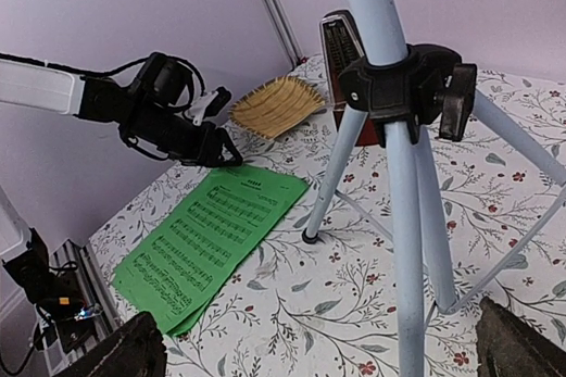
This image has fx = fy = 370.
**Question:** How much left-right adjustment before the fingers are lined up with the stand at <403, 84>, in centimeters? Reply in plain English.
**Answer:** 3.6 centimeters to the right, more or less.

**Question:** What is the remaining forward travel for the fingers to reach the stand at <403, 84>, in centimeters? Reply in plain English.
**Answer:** 8.2 centimeters in the pointing direction.

